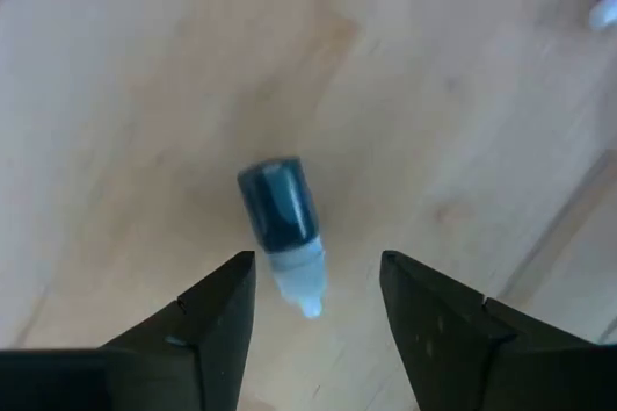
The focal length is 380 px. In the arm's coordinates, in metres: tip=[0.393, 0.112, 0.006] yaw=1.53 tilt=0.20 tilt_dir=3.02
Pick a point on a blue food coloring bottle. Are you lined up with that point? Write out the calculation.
Blue food coloring bottle: at (283, 221)
Spot straight below the gripper: (324, 263)
Error right in the picture ≈ -0.013 m
Error up in the picture ≈ 0.014 m
Picture right, in the arm's axes = (cos(yaw), sin(yaw)) = (cos(1.53), sin(1.53)) = (0.041, 0.999)
Picture up, in the arm's axes = (-sin(yaw), cos(yaw)) = (-0.999, 0.041)
Move = error right · picture right + error up · picture up = -0.013 · (0.041, 0.999) + 0.014 · (-0.999, 0.041) = (-0.015, -0.012) m
Target = tip + move = (0.393, 0.112) + (-0.015, -0.012) = (0.378, 0.100) m
Distance to move = √((-0.015)² + (-0.012)²) = 0.019 m
Lined up (within 0.02 m)? 0.019 < 0.02, so yes
